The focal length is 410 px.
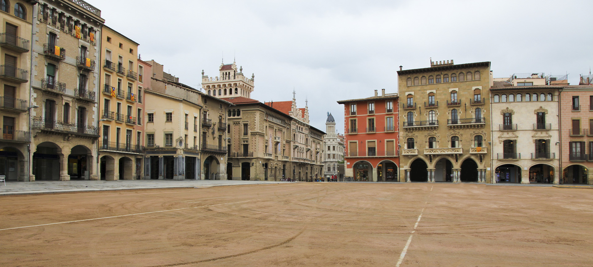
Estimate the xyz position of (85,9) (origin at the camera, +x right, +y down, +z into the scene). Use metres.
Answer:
(-21.27, -12.45, 41.25)

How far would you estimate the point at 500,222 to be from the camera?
13.4 meters

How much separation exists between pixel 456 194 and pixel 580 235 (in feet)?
61.2

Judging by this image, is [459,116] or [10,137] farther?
[459,116]

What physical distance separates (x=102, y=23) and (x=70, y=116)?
11155 mm

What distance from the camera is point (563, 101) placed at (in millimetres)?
57719

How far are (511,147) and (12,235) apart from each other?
63.3m

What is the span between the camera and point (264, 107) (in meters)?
75.1

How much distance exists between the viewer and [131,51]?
50.5 metres

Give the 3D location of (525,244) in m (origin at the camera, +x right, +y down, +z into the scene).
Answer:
(5.37, 2.60, 9.62)

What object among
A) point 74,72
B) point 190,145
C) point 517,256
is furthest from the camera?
point 190,145

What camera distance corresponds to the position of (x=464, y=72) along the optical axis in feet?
207

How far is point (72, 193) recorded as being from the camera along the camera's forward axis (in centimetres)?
2289

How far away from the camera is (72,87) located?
132ft

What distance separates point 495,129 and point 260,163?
3857cm

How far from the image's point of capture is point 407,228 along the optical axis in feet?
38.8

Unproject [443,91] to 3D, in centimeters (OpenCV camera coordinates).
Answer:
(2300, -658, 6394)

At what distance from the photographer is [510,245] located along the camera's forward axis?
9406 mm

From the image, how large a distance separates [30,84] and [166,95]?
59.6 ft

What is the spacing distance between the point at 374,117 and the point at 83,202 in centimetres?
5476

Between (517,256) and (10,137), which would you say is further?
(10,137)

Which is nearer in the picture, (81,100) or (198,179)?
(81,100)

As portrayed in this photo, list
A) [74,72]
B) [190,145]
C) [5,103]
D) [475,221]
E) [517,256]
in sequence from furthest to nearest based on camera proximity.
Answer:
[190,145], [74,72], [5,103], [475,221], [517,256]
